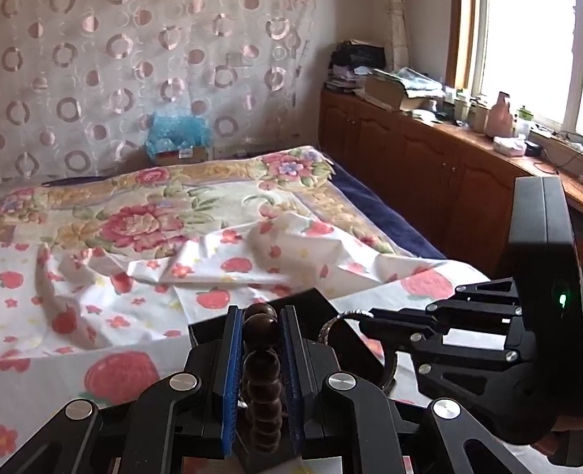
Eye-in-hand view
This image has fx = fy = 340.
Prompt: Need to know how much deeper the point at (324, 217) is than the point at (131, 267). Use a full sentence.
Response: Seen from the camera, the point at (324, 217) lies further off than the point at (131, 267) by about 334 mm.

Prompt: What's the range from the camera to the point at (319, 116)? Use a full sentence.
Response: The z-distance from the camera to the point at (319, 116) is 2244 mm.

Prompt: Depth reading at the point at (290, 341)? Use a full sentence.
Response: The distance between the camera and the point at (290, 341) comes out to 101 mm.

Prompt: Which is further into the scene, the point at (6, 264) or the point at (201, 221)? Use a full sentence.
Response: Of the pair the point at (6, 264) and the point at (201, 221), the one farther out is the point at (201, 221).

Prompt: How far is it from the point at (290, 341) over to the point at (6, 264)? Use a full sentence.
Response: distance from the point at (290, 341) to the point at (6, 264) is roughly 966 mm

